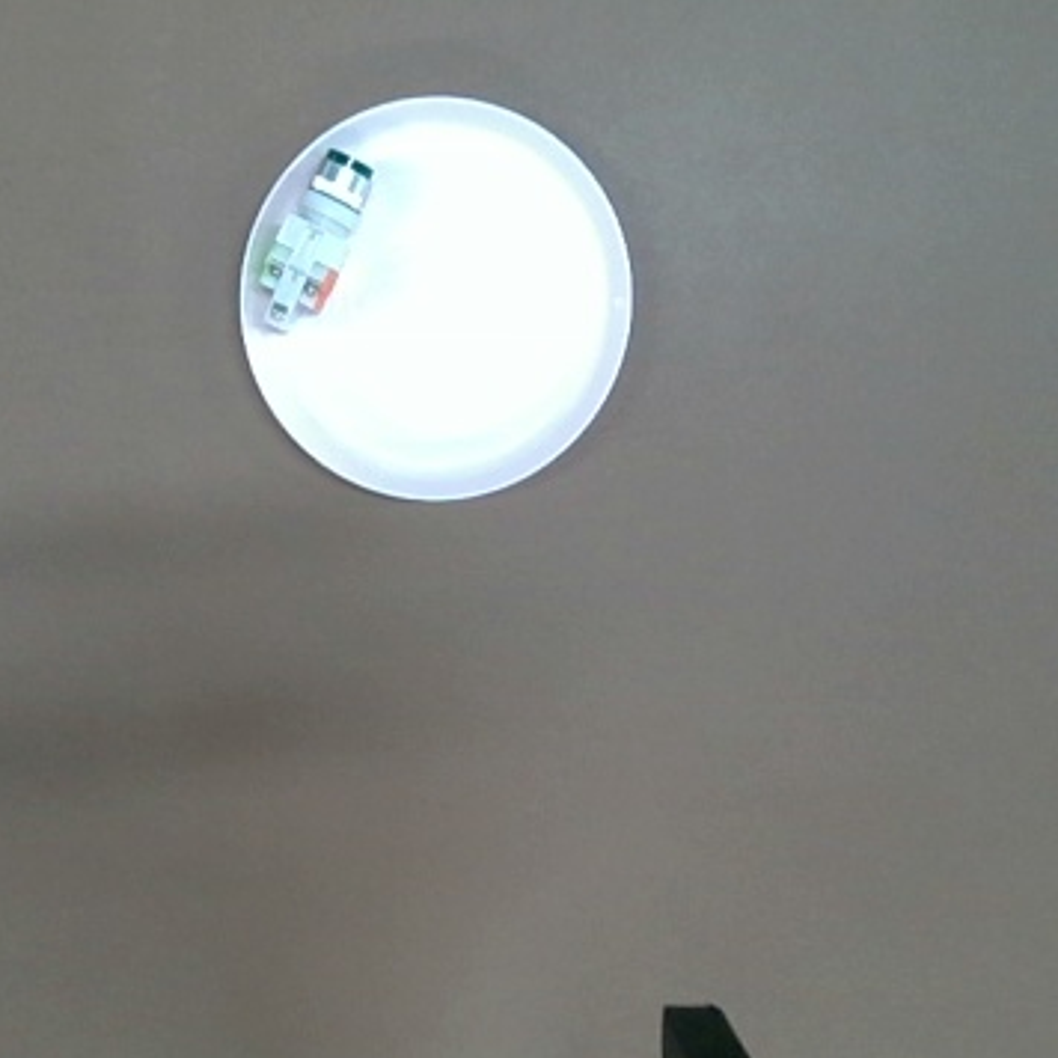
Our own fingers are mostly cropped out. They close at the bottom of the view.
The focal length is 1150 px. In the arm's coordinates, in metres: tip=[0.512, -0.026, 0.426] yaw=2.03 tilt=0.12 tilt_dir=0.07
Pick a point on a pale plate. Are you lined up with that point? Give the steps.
Pale plate: at (479, 346)
Going straight down, the gripper lands at: (406, 542)
Error right in the image ≈ 0.037 m
Error up in the image ≈ 0.097 m
Image right, in the arm's axes = (cos(yaw), sin(yaw)) = (cos(2.03), sin(2.03)) = (-0.443, 0.896)
Image up, in the arm's axes = (-sin(yaw), cos(yaw)) = (-0.896, -0.443)
Move = error right * image right + error up * image up = 0.037 * (-0.443, 0.896) + 0.097 * (-0.896, -0.443) = (-0.103, -0.010) m
Goal = tip + move = (0.512, -0.026) + (-0.103, -0.010) = (0.409, -0.036) m
Distance to move = sqrt((-0.103)^2 + (-0.010)^2) = 0.103 m
Lined up (within 0.02 m)? 0.103 >= 0.02, so no
